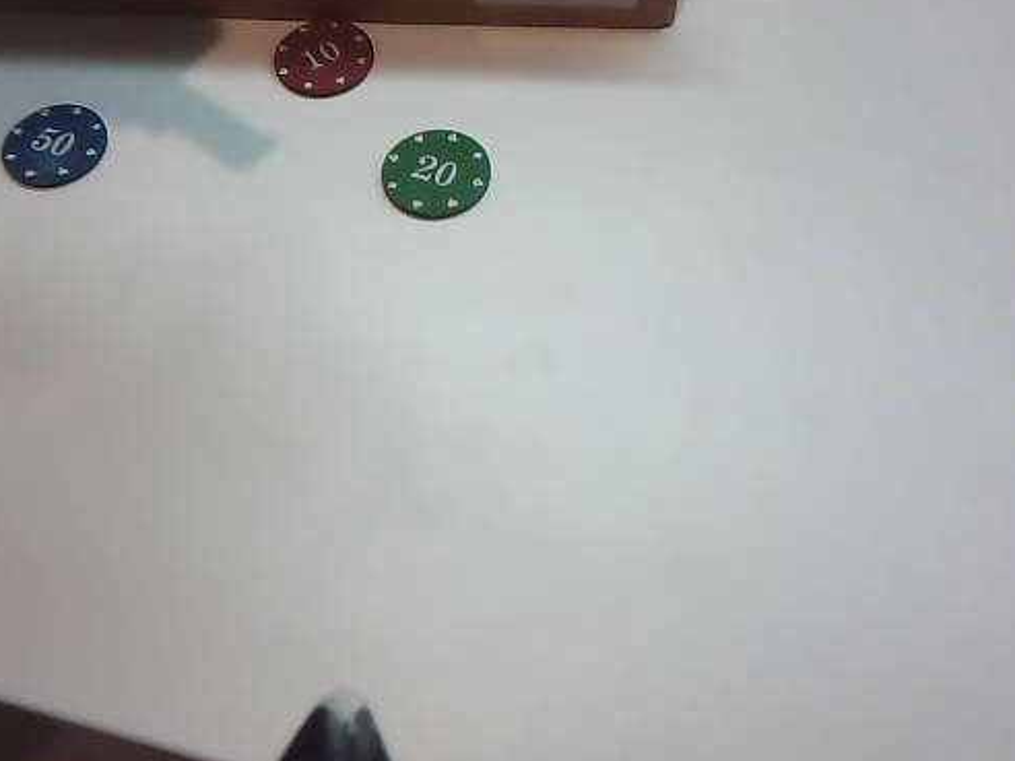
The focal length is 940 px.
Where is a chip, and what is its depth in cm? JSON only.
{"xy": [324, 56], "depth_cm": 36.0}
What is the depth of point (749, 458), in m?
0.27
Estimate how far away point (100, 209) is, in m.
0.33
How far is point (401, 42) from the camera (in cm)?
36.4
